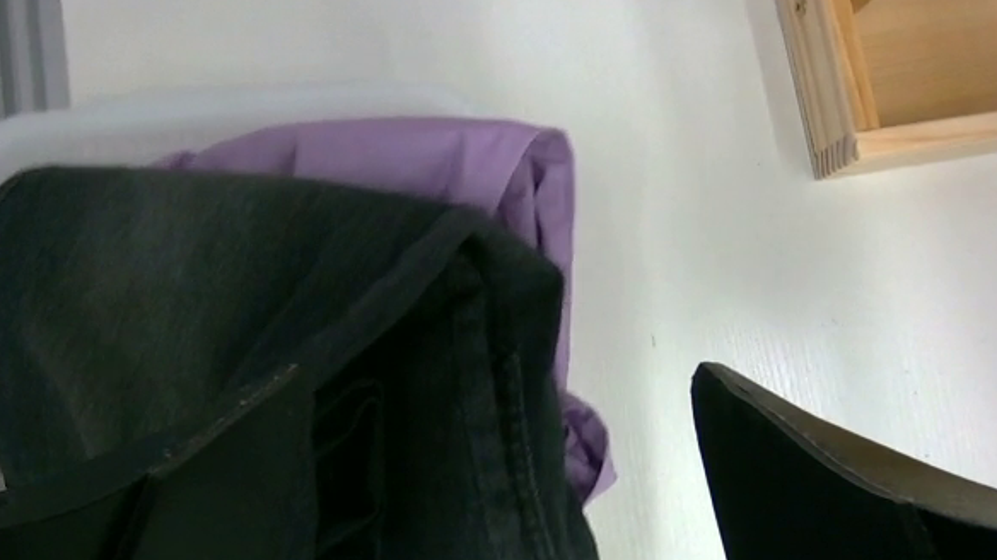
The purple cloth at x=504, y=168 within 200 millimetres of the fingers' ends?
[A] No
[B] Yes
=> B
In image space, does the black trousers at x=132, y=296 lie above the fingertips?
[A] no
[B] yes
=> B
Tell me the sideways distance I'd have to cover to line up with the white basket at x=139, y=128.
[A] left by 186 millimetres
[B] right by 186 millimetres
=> A
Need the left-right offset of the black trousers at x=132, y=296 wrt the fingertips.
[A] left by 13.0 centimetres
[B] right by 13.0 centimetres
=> A
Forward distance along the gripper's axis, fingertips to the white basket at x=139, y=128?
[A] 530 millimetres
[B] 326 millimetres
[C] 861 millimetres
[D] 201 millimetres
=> D
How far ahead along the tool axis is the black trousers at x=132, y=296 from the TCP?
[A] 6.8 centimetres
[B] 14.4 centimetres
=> A
